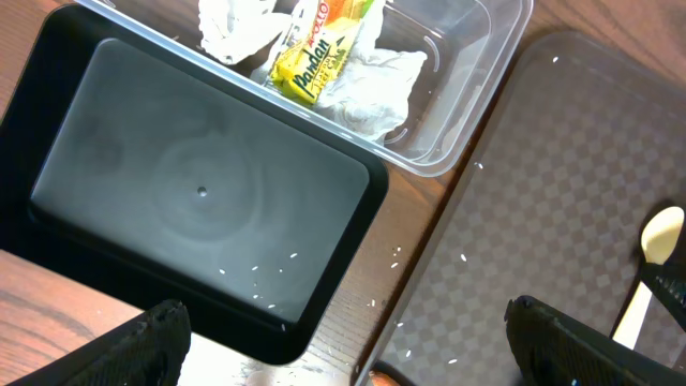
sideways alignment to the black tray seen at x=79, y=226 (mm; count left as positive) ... 227
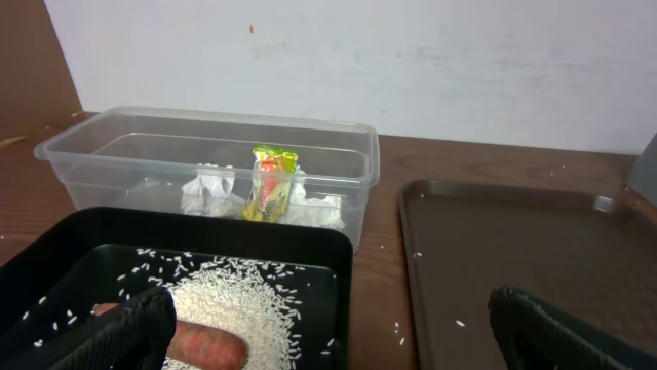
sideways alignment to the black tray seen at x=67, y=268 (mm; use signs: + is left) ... 244
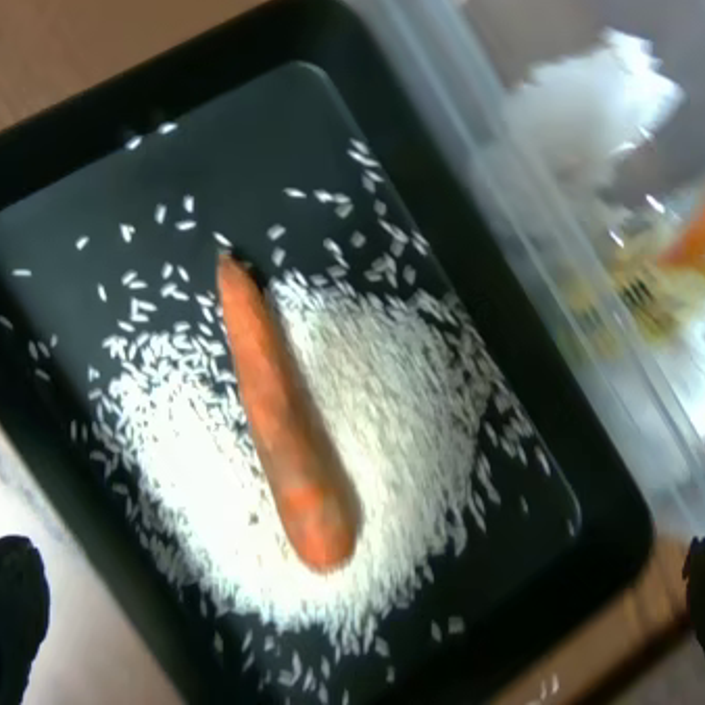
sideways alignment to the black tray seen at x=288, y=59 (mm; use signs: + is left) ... 31
